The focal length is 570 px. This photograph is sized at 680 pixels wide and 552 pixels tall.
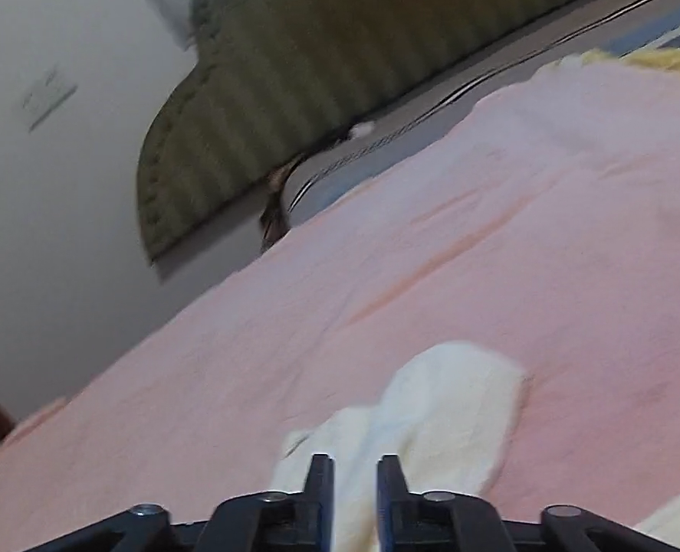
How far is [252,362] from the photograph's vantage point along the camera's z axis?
46.3 cm

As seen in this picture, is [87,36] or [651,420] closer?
[651,420]

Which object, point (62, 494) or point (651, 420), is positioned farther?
point (62, 494)

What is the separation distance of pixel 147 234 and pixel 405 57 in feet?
2.549

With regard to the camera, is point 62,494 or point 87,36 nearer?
point 62,494

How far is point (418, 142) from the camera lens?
0.925m

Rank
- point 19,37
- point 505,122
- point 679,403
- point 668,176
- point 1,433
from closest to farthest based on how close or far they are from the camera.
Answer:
point 679,403, point 668,176, point 505,122, point 19,37, point 1,433

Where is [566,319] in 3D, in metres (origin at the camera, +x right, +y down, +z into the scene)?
(0.117, 0.021, 0.279)

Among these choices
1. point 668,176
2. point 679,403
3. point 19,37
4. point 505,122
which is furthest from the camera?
point 19,37

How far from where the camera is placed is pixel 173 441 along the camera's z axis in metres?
0.432

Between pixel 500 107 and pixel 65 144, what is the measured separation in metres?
1.143

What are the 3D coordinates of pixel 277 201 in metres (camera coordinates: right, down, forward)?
(-0.144, -0.172, 1.309)

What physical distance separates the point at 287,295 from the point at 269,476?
241mm

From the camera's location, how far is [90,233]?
4.644 ft

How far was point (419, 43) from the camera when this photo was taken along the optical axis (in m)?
1.309

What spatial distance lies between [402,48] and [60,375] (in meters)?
1.301

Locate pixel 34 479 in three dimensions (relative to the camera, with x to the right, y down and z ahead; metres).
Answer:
(-0.354, 0.224, 0.560)

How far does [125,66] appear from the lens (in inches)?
51.01

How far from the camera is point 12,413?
1.562 meters

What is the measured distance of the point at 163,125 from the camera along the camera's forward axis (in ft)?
4.339

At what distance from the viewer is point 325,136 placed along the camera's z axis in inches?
53.77

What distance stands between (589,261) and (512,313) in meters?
0.056

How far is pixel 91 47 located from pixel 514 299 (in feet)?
4.377
